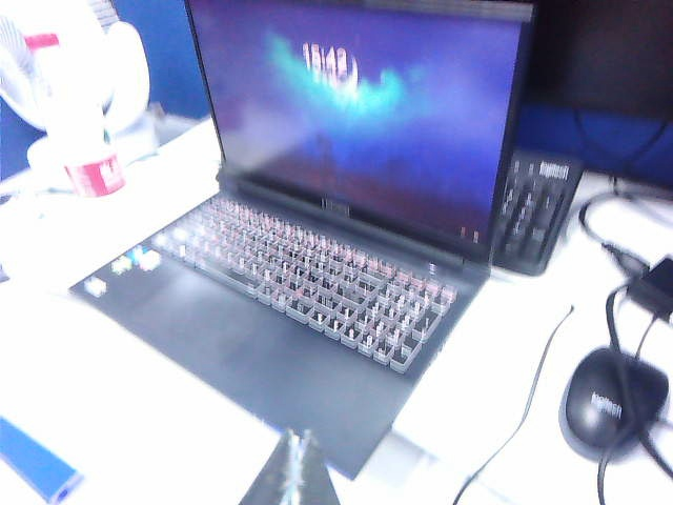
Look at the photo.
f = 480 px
### How much depth separates the separate black keyboard at (536, 205) from the surface at (130, 106)? No need to be exact. Spell it out.
twenty-eight centimetres

### Let me know the depth of the surface at (251, 169). No need to be exact. Spell it out.
fifty-nine centimetres

### Who is nearer to the camera, the surface at (176, 475) or the surface at (203, 273)?
the surface at (176, 475)

### how about the surface at (94, 425), is it farther than 20 centimetres from the camera
yes

### Say how far the surface at (176, 475) is from the separate black keyboard at (536, 205). No need to be exact. Spell it out.
forty-three centimetres

### Need depth of the surface at (4, 370) from the camera. No need to be exact. Spell it out.
forty-nine centimetres

### From this vantage point, how far off is the surface at (417, 210)? No need to be exact. Spell it out.
forty-seven centimetres

